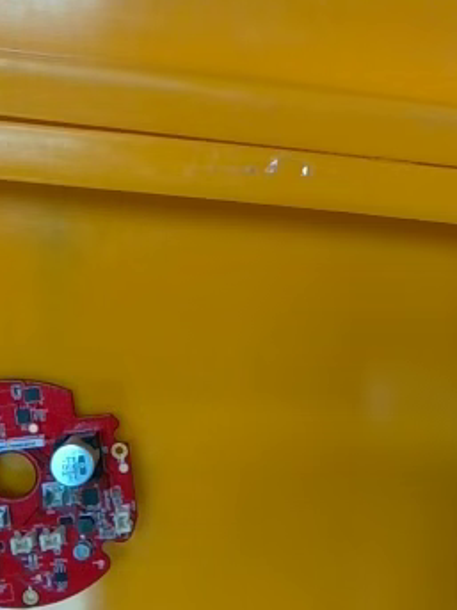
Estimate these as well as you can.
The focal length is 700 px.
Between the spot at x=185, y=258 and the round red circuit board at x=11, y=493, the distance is 11 centimetres.
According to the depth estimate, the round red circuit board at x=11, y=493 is 27 centimetres from the camera.
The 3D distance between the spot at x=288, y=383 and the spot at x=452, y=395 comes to 7 centimetres.
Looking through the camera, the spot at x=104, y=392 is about 27 centimetres away.
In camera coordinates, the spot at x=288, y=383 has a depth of 27 centimetres.
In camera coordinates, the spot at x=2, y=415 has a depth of 26 centimetres.
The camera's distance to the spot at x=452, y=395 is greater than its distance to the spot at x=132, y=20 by 4 centimetres.
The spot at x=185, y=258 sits 26 centimetres from the camera.
